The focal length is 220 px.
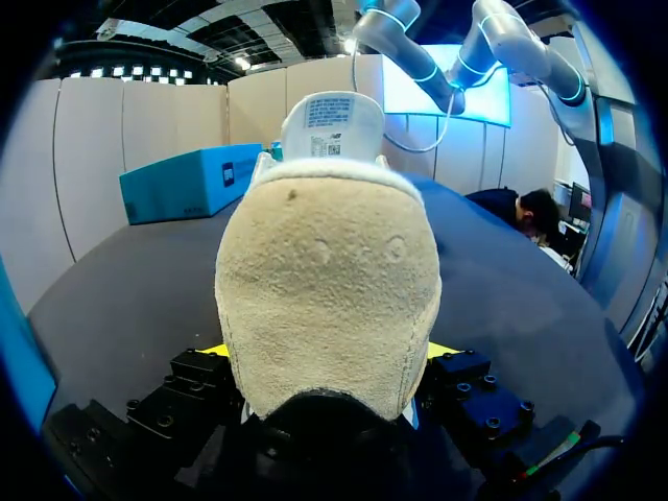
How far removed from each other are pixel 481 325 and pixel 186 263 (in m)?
0.331

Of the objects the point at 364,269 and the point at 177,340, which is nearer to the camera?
the point at 364,269

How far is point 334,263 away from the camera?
0.157 ft

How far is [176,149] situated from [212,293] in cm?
251.0

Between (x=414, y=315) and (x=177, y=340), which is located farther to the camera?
(x=177, y=340)

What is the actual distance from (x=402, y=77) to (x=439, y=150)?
777mm

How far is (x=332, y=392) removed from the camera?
4.9 centimetres

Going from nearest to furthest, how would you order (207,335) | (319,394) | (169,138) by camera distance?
1. (319,394)
2. (207,335)
3. (169,138)

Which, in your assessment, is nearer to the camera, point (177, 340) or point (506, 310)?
point (177, 340)

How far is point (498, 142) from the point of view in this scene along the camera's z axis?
5.014 feet

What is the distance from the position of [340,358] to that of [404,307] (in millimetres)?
20

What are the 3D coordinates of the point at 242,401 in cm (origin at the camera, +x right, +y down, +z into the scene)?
(-3.5, 5.7, 6.8)

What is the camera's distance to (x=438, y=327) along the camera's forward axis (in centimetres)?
15.4

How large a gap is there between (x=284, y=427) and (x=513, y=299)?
0.793 ft

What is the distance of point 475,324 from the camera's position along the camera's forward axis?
0.498 ft

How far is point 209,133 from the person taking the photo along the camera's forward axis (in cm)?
205.9

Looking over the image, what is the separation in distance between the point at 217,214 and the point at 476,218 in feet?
1.800

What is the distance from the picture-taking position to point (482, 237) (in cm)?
31.0

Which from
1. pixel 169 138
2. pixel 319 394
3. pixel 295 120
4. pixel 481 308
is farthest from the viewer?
pixel 169 138

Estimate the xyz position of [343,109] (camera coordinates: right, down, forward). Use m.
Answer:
(0.008, -0.096, 0.122)

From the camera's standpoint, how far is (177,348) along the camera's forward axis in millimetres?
129

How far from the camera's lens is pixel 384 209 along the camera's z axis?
0.153ft

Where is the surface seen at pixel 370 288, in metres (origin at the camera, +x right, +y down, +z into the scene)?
(0.009, 0.007, 0.050)
